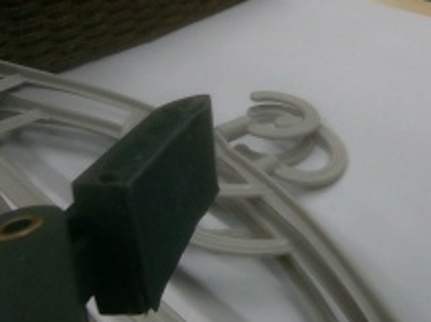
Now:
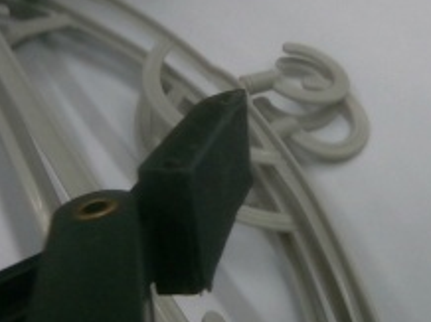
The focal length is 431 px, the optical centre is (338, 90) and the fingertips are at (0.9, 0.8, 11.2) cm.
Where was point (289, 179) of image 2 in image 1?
[279, 206]
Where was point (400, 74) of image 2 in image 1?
[366, 99]
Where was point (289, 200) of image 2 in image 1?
[282, 225]
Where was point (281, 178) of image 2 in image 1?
[270, 207]
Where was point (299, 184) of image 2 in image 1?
[290, 209]
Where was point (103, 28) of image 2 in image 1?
[76, 114]
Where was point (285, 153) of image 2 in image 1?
[270, 182]
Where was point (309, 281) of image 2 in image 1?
[321, 302]
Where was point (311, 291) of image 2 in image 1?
[326, 312]
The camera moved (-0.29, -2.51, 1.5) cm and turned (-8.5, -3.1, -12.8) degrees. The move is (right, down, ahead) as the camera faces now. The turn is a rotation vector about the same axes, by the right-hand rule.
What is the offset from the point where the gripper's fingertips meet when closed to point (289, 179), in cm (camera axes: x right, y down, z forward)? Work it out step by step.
Match in image 1: (279, 206)
Lens distortion: small
With the camera's turn undone = (279, 206) rotated by (8.5, 3.1, 12.8) degrees = (287, 127)
Disparity in y = 127 − 179 = -52 px
Pixels from centre = 127 − 90 = 37 px
Depth = (focal length × move down − pixels from centre × move ahead) ÷ disparity = (431 × (-2.51) − 37 × 1.5) ÷ (-52) = (-1081.81 − 55.5) ÷ (-52) = -1137.31 ÷ (-52) = 21.9 cm
Right of the camera = (x − centre x) × depth ÷ focal length = (289 − 338) × 21.9 ÷ 431 = -2.5 cm
Down from the camera = (y − centre y) × depth ÷ focal length = (179 − 90) × 21.9 ÷ 431 = 4.5 cm
Offset = (right, down, depth) − fingertips = (-2.5, 4.5, 21.9) − (0.9, 0.8, 11.2) = (-3.4, 3.7, 10.7) cm
Would the fingertips close on that exact spot? no
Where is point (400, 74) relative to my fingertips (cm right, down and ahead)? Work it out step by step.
Match in image 1: (366, 99)
Lens distortion: small
With the camera's turn undone = (366, 99) rotated by (8.5, 3.1, 12.8) degrees = (394, 44)
Disparity in y = 44 − 74 = -30 px
Pixels from centre = 44 − 90 = -46 px
Depth = (focal length × move down − pixels from centre × move ahead) ÷ disparity = (431 × (-2.51) − (-46) × 1.5) ÷ (-30) = (-1081.81 − (-69)) ÷ (-30) = -1012.81 ÷ (-30) = 33.8 cm
Right of the camera = (x − centre x) × depth ÷ focal length = (400 − 338) × 33.8 ÷ 431 = 4.9 cm
Down from the camera = (y − centre y) × depth ÷ focal length = (74 − 90) × 33.8 ÷ 431 = -1.3 cm
Offset = (right, down, depth) − fingertips = (4.9, -1.3, 33.8) − (0.9, 0.8, 11.2) = (4.0, -2.1, 22.6) cm
Would the fingertips close on that exact spot? no
